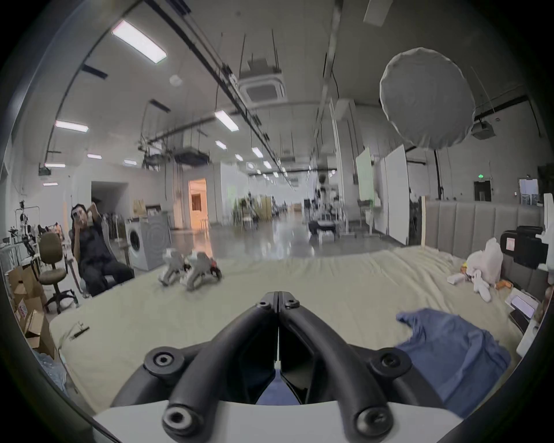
### What is the depth value of the surface at [181, 136]? A rough figure will do. Reply in plain English.
Estimated at 587 centimetres.

### Could you figure out which of the surface at [317, 148] and the surface at [358, 226] is farther away? Reply in plain English.
The surface at [317, 148] is further away.

### What depth does the camera see the surface at [323, 103] at? A rough figure will do. Reply in plain English.
About 434 centimetres from the camera.

### Compute the depth of the surface at [244, 205] in camera coordinates. A rough figure will do. Reply in plain English.
Estimated at 661 centimetres.

### What depth does the camera see the surface at [363, 122] at? A rough figure will do. Reply in plain English.
It's about 545 centimetres away.

### Estimate how far from the lens the surface at [305, 294] is. A rough figure will do. Reply in plain English.
Estimated at 62 centimetres.

